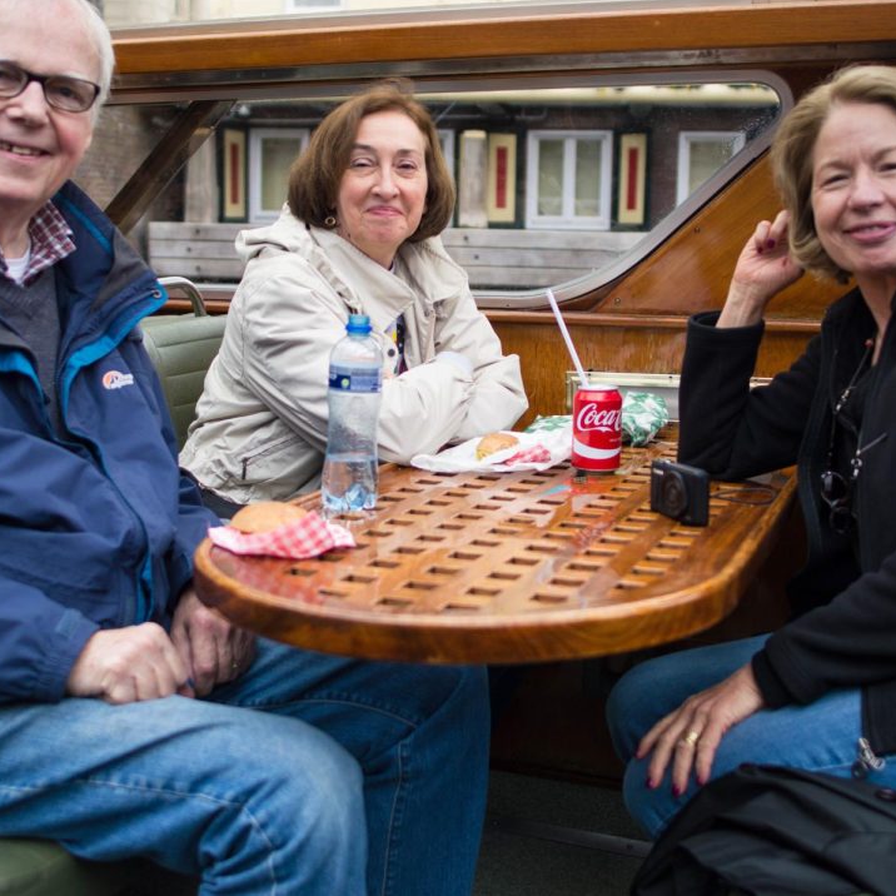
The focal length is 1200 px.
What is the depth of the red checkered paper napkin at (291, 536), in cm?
158.4
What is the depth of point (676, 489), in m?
1.871
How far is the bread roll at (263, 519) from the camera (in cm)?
168.6
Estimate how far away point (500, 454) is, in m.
2.314
